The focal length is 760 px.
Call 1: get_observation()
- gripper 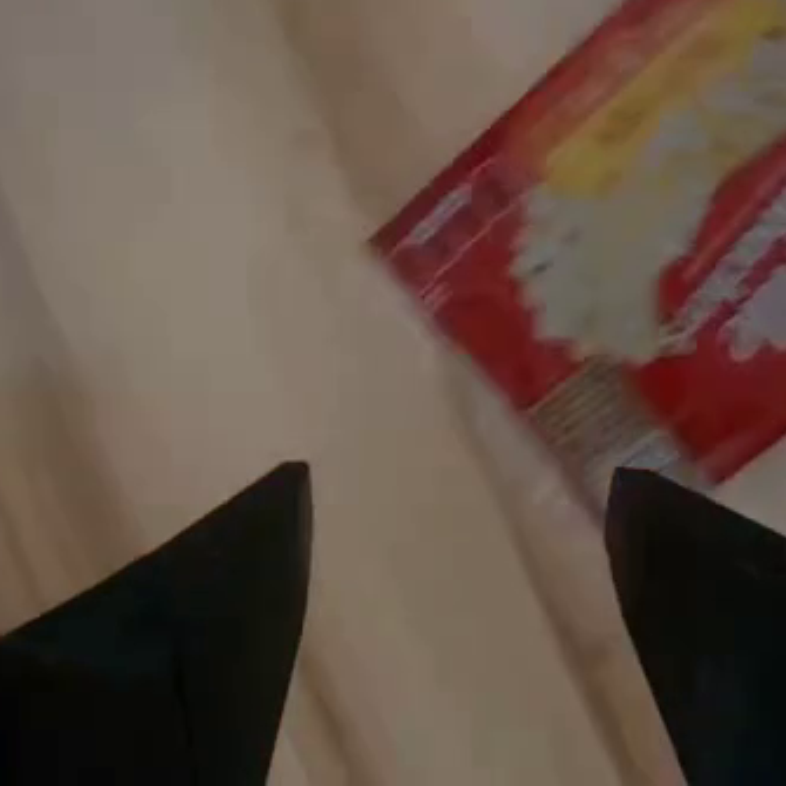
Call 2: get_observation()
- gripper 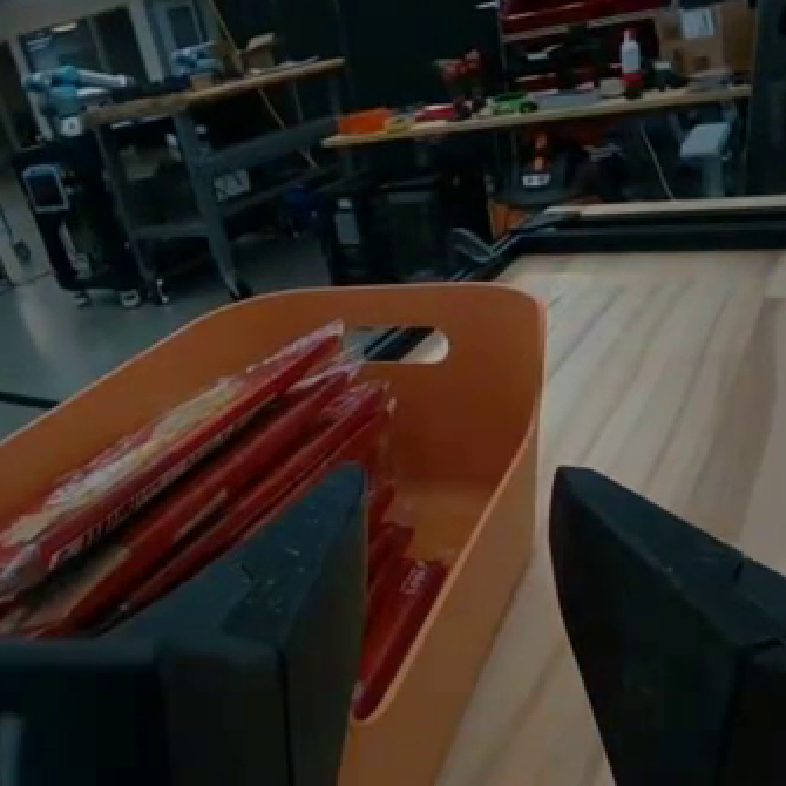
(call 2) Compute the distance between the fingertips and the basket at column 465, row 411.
Looks like 11.4 inches.
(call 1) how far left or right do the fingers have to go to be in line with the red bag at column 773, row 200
3.0 inches right, roughly.
